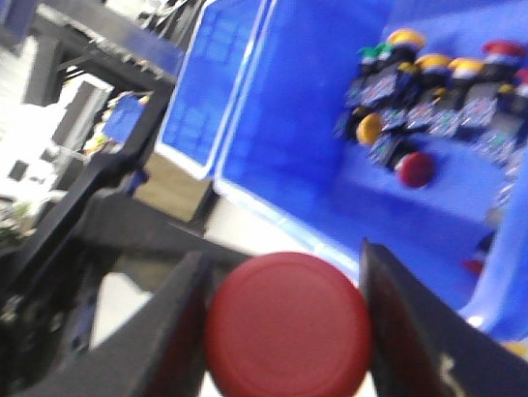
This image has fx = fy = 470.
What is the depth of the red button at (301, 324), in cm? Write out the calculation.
True size: about 3.4 cm
Endpoints: (206, 324), (369, 324)
Size in pixels = 369 - 206 = 163 px
Depth = focal length * true size / size in pixels = 470 * 3.4 / 163 = 9.8 cm
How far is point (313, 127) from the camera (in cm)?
62.5
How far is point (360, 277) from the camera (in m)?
0.12
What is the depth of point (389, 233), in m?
0.52
